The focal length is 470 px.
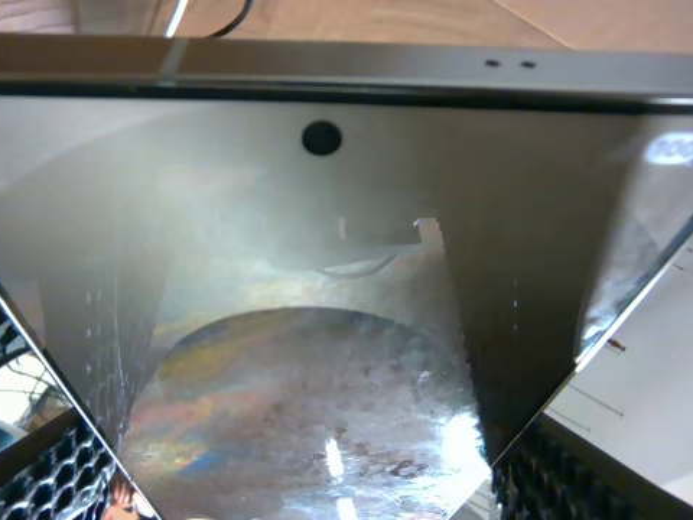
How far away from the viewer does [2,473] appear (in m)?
0.06

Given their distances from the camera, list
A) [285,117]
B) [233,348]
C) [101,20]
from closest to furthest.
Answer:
[285,117] → [233,348] → [101,20]

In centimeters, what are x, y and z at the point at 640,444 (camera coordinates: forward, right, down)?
(312.3, 185.6, 117.0)

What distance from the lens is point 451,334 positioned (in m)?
0.07

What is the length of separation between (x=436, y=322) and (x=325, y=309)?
0.01 metres

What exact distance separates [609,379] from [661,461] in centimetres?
57.2

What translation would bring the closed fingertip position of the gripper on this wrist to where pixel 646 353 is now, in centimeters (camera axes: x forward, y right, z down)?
(299.6, 187.8, 55.0)

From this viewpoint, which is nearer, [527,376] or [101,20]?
[527,376]

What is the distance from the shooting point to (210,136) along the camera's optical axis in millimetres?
44

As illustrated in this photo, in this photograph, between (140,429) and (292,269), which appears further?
(140,429)

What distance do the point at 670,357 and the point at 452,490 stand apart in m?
3.60

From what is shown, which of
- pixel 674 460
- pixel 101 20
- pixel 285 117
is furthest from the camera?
pixel 674 460

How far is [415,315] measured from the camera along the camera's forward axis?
63 mm

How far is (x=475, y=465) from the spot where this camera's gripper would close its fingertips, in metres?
0.04

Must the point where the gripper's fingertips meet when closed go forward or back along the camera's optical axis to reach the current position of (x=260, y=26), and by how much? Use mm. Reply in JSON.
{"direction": "forward", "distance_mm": 615}

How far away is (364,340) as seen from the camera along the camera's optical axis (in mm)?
66

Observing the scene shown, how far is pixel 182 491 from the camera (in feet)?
0.33

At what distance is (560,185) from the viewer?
50mm

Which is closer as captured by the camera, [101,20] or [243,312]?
[243,312]

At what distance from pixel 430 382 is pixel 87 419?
0.06 m

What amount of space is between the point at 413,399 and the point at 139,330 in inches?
1.73

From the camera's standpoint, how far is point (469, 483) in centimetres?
10.0

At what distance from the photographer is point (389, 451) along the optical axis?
0.296 ft

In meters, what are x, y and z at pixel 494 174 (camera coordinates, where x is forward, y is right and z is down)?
(0.049, 0.015, -0.009)

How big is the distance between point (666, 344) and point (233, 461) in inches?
142.16

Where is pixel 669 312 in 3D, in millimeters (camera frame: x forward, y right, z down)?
(3037, 1970, 324)

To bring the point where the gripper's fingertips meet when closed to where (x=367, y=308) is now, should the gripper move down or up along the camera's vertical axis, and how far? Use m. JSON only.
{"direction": "up", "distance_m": 0.028}
